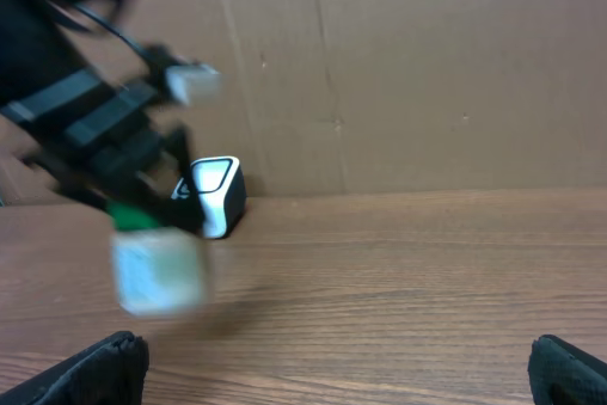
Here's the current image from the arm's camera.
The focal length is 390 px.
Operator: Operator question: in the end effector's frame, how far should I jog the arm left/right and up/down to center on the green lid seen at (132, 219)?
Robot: Left: 155 millimeters and down: 50 millimeters.
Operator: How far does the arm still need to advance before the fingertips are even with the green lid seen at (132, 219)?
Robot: 178 millimeters.
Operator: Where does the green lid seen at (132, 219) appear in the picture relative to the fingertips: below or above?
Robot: Above.
